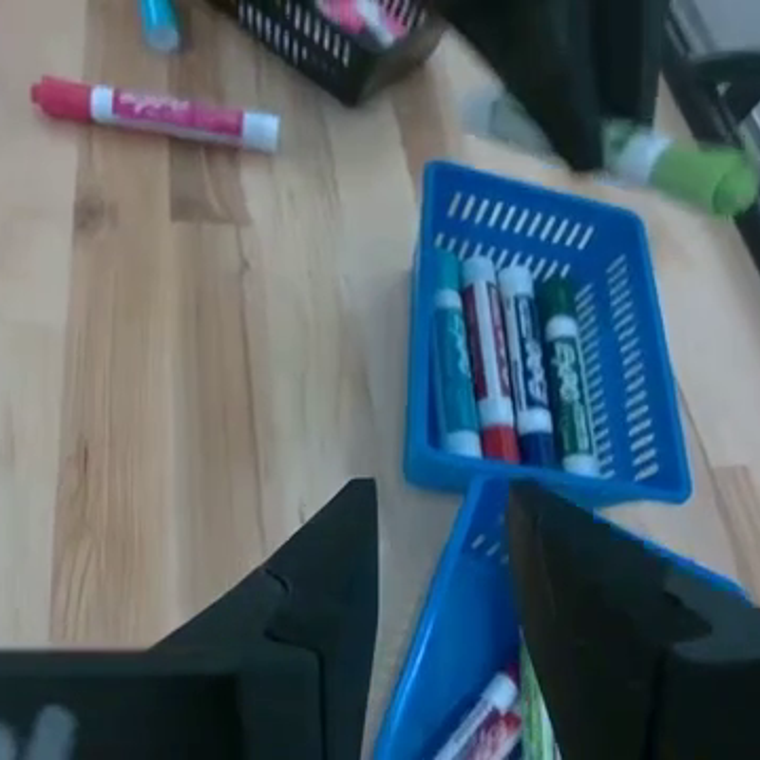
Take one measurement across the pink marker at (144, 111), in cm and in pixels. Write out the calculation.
Real span ≈ 12.2 cm
Edges: (30, 93), (278, 133)
Span in the image = √((278 - 30)² + (133 - 93)²) = 251 px
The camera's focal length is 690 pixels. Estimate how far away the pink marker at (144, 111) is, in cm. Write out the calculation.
Distance from the camera = focal length × real span / span in the image = 690 × 12.2 / 251 = 33.5 cm
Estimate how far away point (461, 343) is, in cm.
31.8
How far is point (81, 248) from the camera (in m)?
0.312
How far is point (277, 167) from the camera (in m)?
0.367
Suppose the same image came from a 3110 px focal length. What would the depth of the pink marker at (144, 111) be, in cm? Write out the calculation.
Distance from the camera = focal length × real span / span in the image = 3110 × 12.2 / 251 = 151.2 cm
